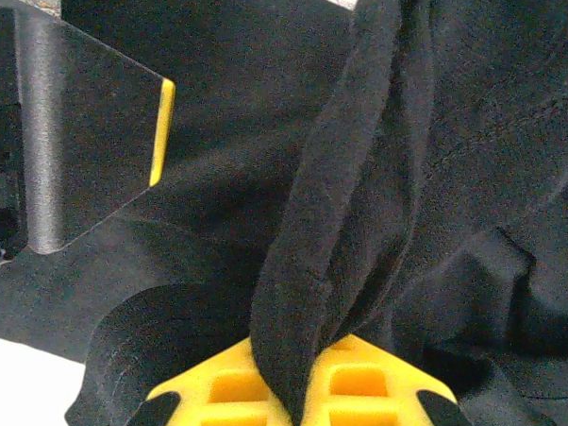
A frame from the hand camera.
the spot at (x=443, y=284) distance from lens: 187 mm
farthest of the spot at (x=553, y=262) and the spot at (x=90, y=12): The spot at (x=553, y=262)
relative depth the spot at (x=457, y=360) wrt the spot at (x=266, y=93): 26 mm
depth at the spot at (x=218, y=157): 166 mm
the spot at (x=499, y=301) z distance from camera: 189 mm
